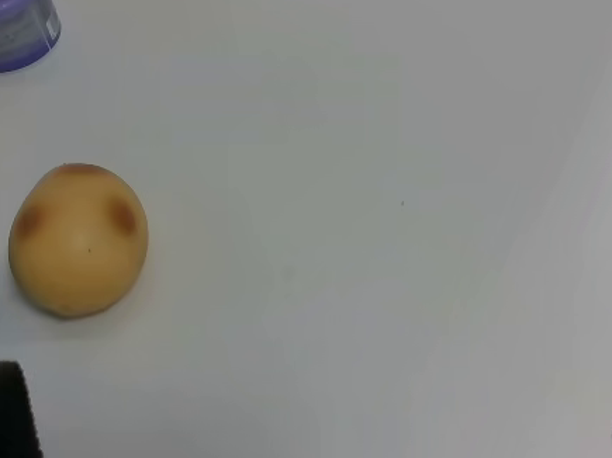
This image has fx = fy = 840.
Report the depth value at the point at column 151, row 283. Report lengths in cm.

Estimated at 43.3 cm.

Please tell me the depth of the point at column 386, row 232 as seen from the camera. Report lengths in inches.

About 17.5 in.

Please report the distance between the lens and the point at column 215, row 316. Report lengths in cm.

42.0 cm or so.

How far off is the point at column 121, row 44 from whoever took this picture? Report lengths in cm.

It's about 54.0 cm away.

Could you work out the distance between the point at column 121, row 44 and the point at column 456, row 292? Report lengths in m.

Around 0.271 m, point to point.

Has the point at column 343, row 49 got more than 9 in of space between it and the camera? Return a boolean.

True

